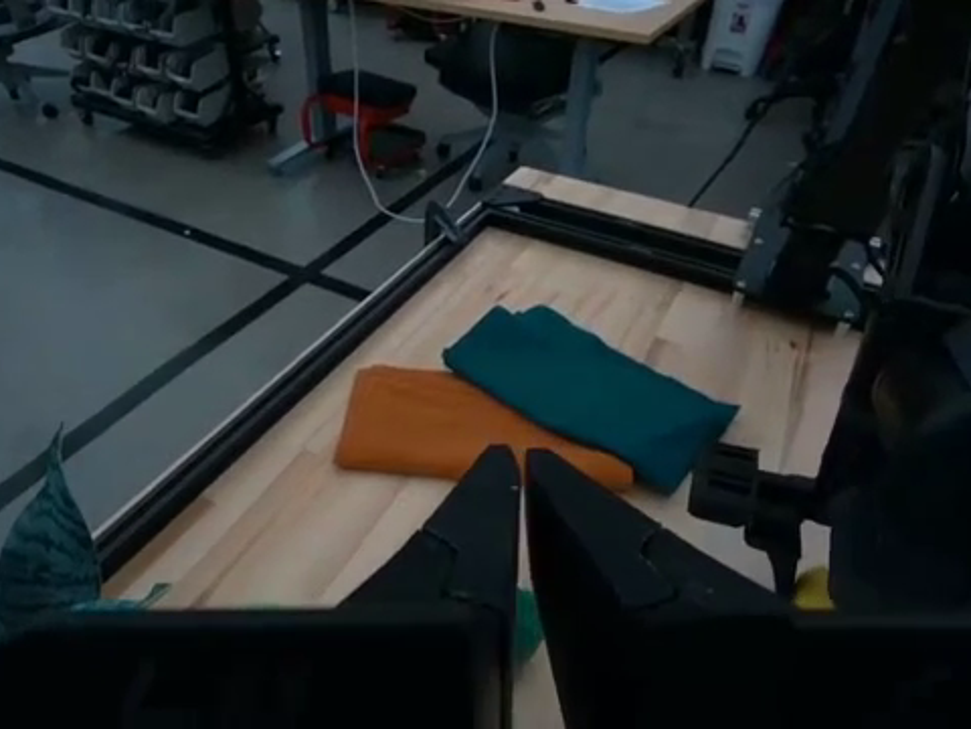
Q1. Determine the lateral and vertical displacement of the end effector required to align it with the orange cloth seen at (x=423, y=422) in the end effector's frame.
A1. 4.3 centimeters to the left / 17.5 centimeters down

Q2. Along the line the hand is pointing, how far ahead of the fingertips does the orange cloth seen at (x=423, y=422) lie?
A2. Around 40.9 centimeters

